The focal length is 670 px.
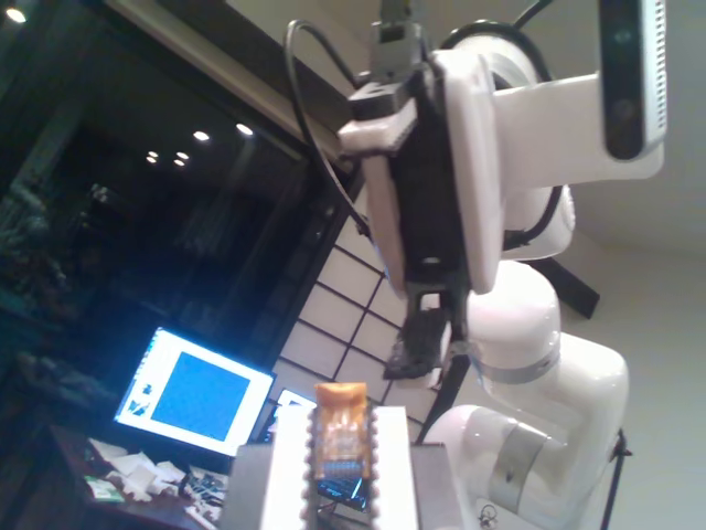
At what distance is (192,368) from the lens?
2.103 m

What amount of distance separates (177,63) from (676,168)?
6.310 feet

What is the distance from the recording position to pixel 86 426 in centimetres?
221.6

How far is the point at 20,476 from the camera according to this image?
6.777 ft

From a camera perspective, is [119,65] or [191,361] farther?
[119,65]

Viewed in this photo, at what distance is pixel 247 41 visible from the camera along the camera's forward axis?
2.493 meters

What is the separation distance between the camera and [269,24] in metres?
2.442

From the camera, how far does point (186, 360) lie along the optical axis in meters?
2.087

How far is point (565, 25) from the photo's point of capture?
6.980 ft

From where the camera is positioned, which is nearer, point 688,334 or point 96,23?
point 96,23

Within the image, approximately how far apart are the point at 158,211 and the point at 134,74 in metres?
0.503

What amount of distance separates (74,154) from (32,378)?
790 millimetres

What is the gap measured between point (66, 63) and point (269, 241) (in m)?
0.989

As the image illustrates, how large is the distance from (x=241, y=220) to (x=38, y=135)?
0.787 meters

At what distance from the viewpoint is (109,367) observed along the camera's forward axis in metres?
2.483

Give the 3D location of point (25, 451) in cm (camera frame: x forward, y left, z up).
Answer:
(211.8, 102.5, -56.4)

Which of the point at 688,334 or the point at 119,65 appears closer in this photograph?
the point at 119,65

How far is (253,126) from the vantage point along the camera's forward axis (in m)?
2.742

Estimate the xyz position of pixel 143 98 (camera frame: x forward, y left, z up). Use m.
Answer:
(2.507, 0.778, 0.633)

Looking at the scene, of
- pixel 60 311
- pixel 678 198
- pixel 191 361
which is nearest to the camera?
pixel 191 361

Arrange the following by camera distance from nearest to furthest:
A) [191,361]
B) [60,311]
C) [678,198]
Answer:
[191,361], [60,311], [678,198]

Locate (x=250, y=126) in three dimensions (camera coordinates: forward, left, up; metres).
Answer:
(2.734, 0.419, 0.582)

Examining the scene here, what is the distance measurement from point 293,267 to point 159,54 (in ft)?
3.240
